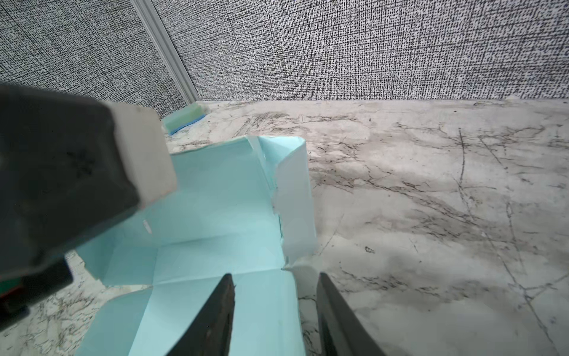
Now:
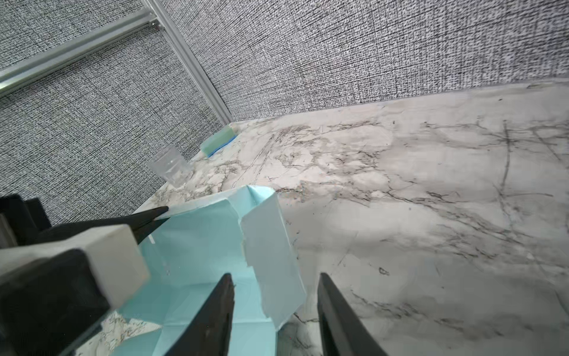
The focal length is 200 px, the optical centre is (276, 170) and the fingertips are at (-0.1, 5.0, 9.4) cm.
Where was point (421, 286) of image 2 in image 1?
[402, 261]
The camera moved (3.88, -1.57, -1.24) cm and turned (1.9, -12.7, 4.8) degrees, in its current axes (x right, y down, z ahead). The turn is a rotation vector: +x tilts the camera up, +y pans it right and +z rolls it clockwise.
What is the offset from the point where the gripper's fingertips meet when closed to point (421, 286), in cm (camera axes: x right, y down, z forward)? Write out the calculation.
In image 1: (402, 261)
Lens distortion: small
With the camera's turn undone = (402, 261) rotated by (-1.9, 12.7, -4.8) degrees = (488, 273)
Parallax in x = 488 − 421 = 67 px
Pixels from centre = 488 − 276 = 212 px
Depth = (focal length × move right − pixels from centre × move ahead) ÷ parallax = (200 × 3.88 − 212 × (-1.24)) ÷ 67 = (776 − (-262.88)) ÷ 67 = 1038.88 ÷ 67 = 15.5 cm
Right of the camera ≈ 11.4 cm
Down from the camera ≈ 8.4 cm
Offset = (right, down, depth) − fingertips = (11.4, 8.4, 15.5) − (-0.1, 5.0, 9.4) = (11.5, 3.4, 6.1) cm
Between the fingers? no
